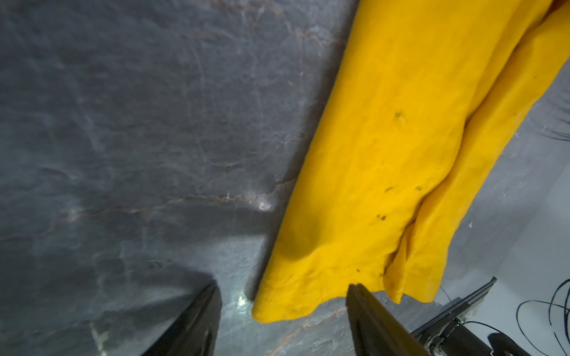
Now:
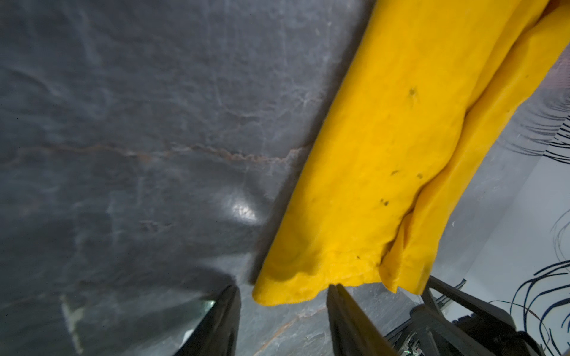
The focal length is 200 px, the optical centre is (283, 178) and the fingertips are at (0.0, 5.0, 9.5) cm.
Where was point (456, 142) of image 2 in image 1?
[456, 152]
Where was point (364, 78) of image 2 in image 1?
[341, 115]
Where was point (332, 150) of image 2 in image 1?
[315, 183]
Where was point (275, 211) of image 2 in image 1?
[267, 238]
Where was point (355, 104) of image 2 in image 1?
[333, 138]
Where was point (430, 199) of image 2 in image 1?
[431, 210]
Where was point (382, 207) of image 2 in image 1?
[379, 222]
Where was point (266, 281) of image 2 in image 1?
[262, 300]
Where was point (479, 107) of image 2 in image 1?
[480, 115]
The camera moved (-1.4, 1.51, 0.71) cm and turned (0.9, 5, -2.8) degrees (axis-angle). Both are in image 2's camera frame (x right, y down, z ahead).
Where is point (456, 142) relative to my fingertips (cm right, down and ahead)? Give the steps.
In image 1: (456, 152)
Lens distortion: small
Without the rotation = (456, 152) rotated by (-0.9, -5, 2.8) degrees = (428, 164)
Parallax in x = 428 − 456 = -28 px
Pixels from centre = 428 − 283 = 145 px
Depth = (focal length × move right − pixels from centre × move ahead) ÷ parallax = (200 × (-1.4) − 145 × 0.71) ÷ (-28) = (-280 − 102.95) ÷ (-28) = -382.95 ÷ (-28) = 13.7 cm
Right of the camera ≈ 11.9 cm
Down from the camera ≈ -2.3 cm
Offset = (right, down, depth) − fingertips = (11.9, -2.3, 13.7) − (0.0, 5.0, 9.5) = (11.9, -7.3, 4.2) cm
If I closed now, would that point be between the fingertips? no
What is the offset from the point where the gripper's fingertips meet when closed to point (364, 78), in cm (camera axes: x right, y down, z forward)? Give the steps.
In image 1: (341, 115)
Lens distortion: small
Without the rotation = (341, 115) rotated by (-0.9, -5, 2.8) degrees = (325, 122)
Parallax in y = 122 − 78 = 44 px
Pixels from centre = 122 − 178 = -56 px
Depth = (focal length × move down − pixels from centre × move ahead) ÷ parallax = (200 × 1.51 − (-56) × 0.71) ÷ 44 = (302 − (-39.76)) ÷ 44 = 341.76 ÷ 44 = 7.8 cm
Right of the camera ≈ 3.2 cm
Down from the camera ≈ -3.7 cm
Offset = (right, down, depth) − fingertips = (3.2, -3.7, 7.8) − (0.0, 5.0, 9.5) = (3.2, -8.7, -1.7) cm
If I closed now, would that point be between the fingertips? no
